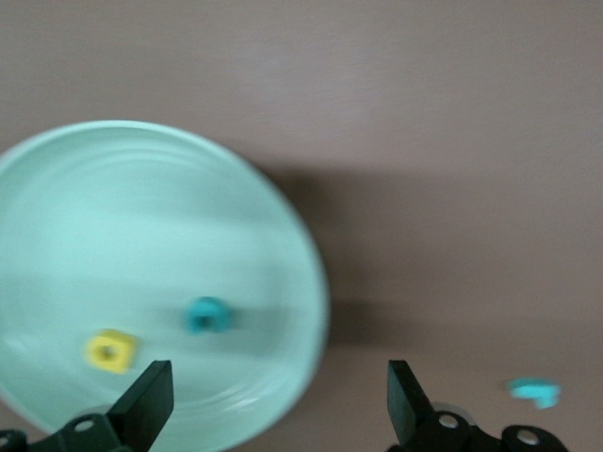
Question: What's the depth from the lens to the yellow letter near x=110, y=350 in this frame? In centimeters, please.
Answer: The camera is 22.2 centimeters from the yellow letter near x=110, y=350.

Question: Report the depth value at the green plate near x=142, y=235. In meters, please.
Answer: Maybe 0.205 meters.

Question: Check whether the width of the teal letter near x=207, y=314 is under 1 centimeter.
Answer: No.

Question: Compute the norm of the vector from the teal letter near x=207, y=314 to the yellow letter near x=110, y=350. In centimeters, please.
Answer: It comes to 6.7 centimeters.

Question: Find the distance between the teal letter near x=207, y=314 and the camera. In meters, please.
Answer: I'd say 0.214 meters.

